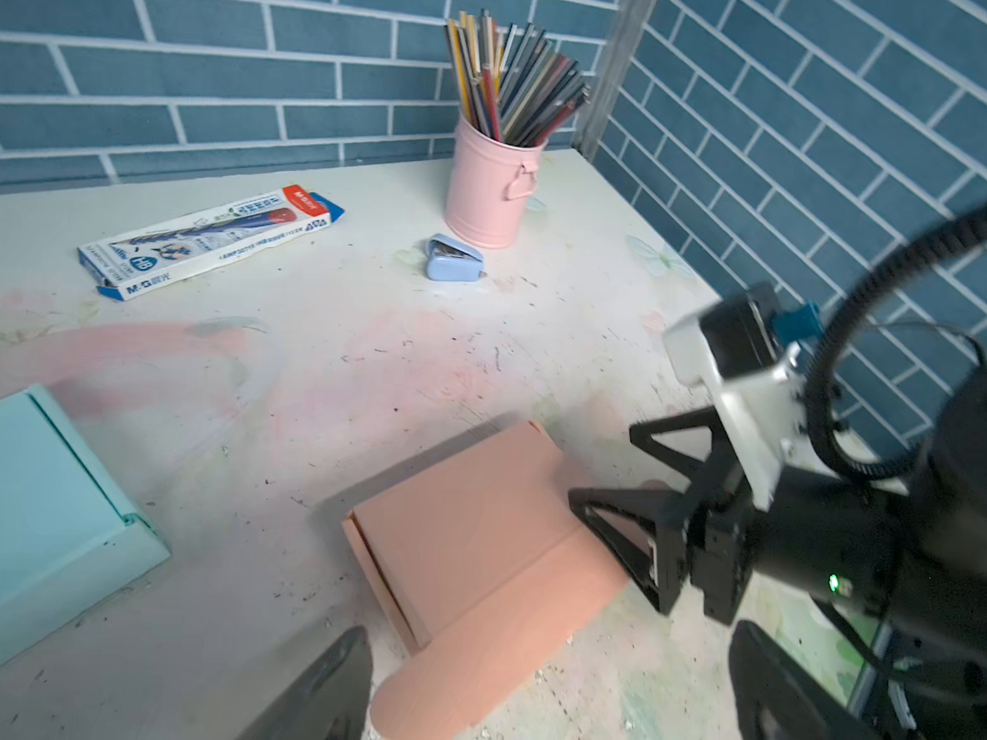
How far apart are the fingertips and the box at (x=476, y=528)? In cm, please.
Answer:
17.4
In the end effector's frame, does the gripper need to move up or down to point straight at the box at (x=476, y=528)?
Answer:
down
